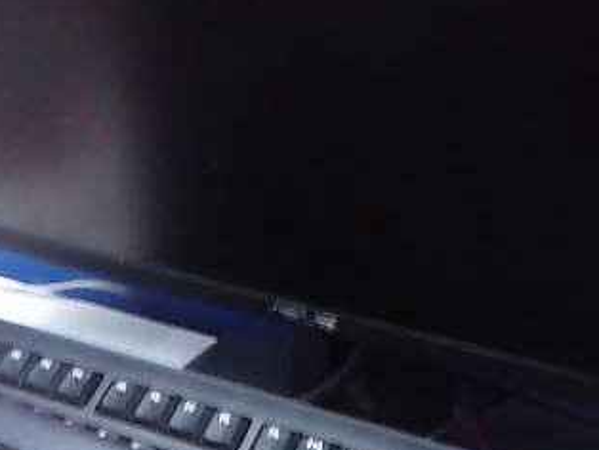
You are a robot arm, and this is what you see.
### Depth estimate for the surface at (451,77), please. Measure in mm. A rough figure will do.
The depth is 246 millimeters.

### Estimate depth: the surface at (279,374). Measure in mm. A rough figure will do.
Around 493 millimeters.

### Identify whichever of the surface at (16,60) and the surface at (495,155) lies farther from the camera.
Looks like the surface at (16,60).

